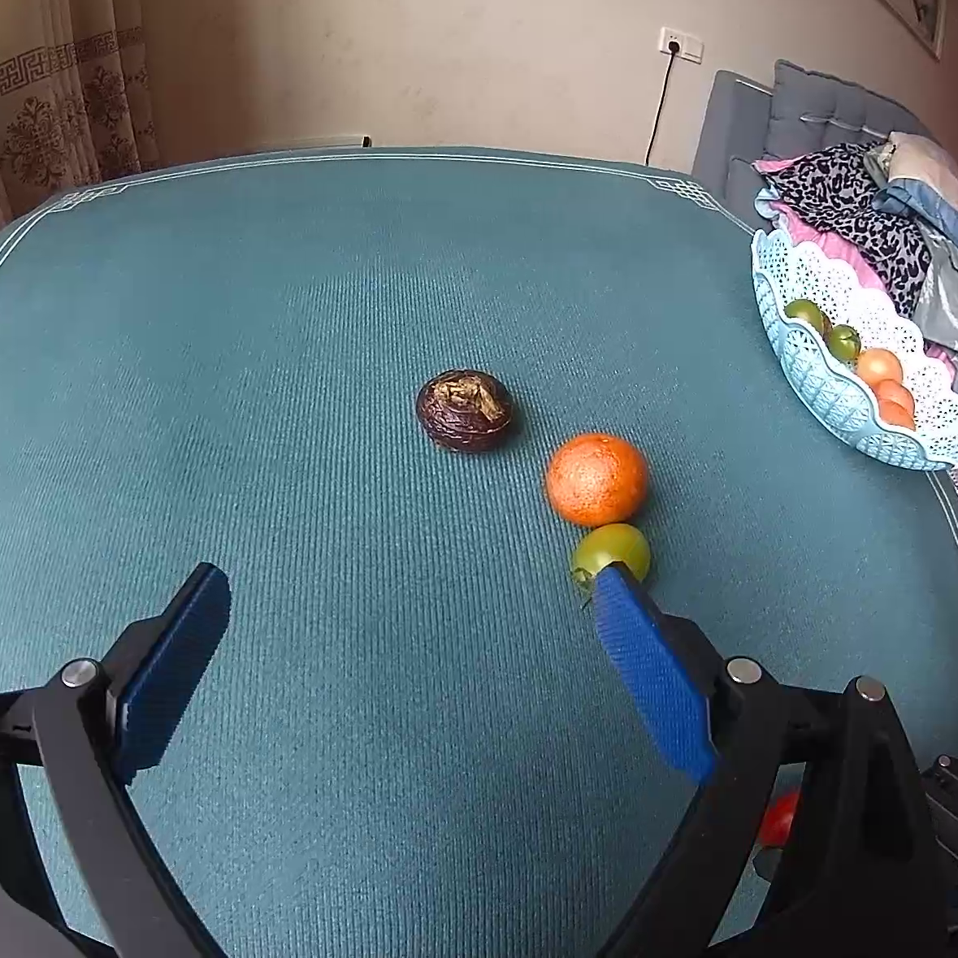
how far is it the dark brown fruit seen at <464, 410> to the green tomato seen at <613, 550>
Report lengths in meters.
Best guess: 0.078m.

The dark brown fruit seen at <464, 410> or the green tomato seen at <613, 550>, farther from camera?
The more distant is the dark brown fruit.

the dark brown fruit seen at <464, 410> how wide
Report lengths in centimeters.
4.0cm wide.

